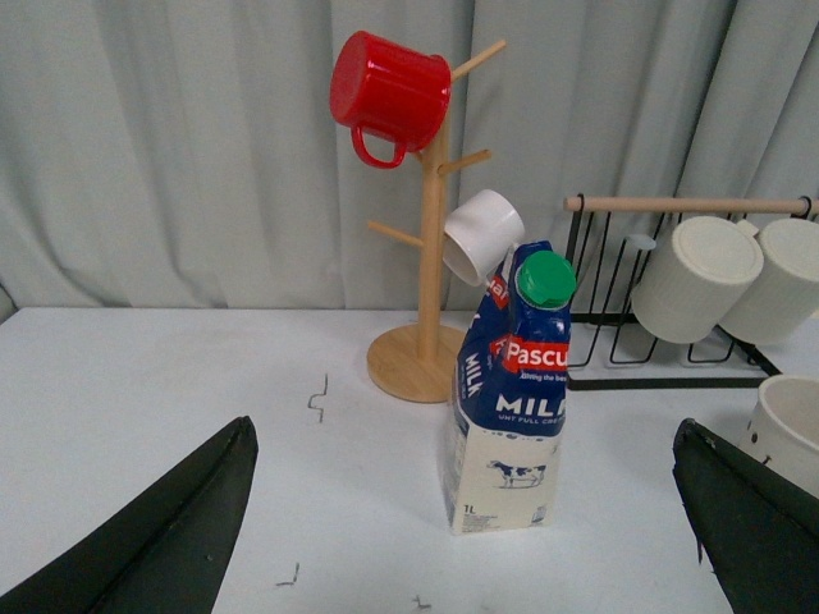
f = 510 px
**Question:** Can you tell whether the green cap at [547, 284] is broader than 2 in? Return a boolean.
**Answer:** false

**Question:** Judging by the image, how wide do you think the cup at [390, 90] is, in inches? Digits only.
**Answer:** 3.5

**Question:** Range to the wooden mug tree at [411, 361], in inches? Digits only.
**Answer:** 20.8

